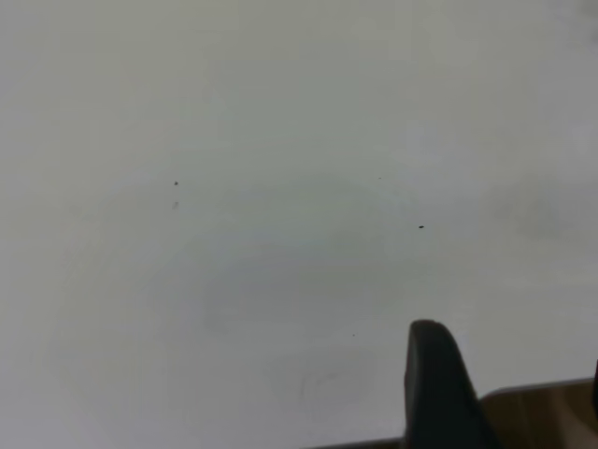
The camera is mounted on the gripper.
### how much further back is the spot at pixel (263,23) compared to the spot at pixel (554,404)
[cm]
16.4 cm

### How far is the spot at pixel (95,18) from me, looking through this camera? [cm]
58.5 cm

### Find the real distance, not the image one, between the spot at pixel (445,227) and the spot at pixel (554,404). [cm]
15.3 cm

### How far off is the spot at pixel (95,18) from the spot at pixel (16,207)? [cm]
21.9 cm

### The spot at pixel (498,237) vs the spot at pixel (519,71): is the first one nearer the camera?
Yes

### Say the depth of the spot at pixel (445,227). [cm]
47.0 cm

